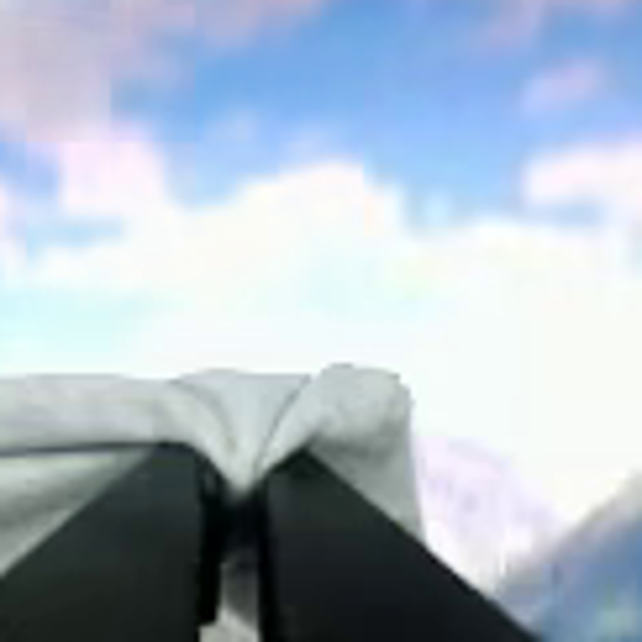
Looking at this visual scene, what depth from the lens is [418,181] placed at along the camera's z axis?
797 millimetres

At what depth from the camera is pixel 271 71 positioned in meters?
0.842

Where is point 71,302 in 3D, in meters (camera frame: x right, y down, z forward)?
(-0.159, -0.012, 0.759)

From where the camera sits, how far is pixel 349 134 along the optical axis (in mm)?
815

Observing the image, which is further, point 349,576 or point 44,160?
point 44,160

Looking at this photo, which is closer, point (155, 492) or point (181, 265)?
point (155, 492)

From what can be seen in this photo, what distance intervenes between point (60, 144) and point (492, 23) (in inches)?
12.31

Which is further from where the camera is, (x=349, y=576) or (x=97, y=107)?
(x=97, y=107)

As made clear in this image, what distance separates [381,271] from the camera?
762 mm

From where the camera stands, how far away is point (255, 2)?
872mm

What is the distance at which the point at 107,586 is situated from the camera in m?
0.111

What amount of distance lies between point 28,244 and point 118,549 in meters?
0.689

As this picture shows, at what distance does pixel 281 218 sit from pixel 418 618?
685mm

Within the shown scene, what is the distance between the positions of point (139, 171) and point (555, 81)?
0.941ft

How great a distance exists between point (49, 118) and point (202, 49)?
12.0 cm

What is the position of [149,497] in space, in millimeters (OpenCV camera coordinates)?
(-19, 20, 135)

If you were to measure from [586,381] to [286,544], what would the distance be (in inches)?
24.22

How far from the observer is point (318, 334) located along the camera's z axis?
74.2cm

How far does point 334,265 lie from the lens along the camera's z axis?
2.510 ft

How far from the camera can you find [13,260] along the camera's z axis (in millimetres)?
777

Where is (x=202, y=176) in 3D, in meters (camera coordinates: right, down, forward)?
(-0.079, -0.097, 0.806)
